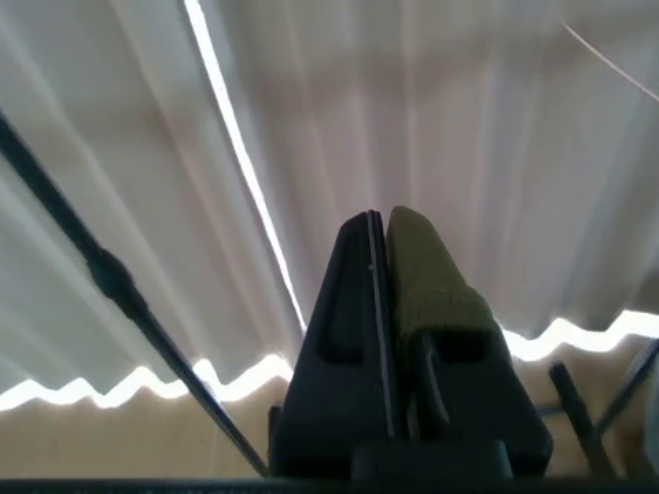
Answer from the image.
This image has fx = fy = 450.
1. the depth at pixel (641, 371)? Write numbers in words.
seventy-two centimetres
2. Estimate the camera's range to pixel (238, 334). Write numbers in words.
one hundred eleven centimetres
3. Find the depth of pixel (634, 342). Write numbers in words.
one hundred nine centimetres
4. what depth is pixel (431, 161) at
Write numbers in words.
seventy-four centimetres
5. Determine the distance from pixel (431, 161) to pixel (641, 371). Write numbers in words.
fifty centimetres
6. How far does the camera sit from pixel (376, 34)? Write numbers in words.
fifty-nine centimetres
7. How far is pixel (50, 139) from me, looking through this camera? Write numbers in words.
seventy centimetres
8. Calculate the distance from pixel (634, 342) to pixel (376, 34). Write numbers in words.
one hundred two centimetres
